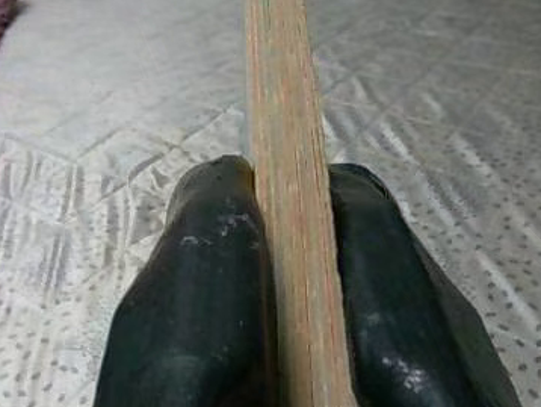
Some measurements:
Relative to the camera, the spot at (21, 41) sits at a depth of 110.6 cm.
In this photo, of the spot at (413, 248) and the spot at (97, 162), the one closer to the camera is the spot at (413, 248).
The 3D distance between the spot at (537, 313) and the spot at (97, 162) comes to 51.8 cm.
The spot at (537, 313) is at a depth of 53.8 cm.
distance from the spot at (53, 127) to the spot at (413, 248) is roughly 84.4 cm
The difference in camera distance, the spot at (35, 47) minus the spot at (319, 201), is 100.0 cm.
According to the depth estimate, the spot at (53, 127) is 84.3 cm from the camera.
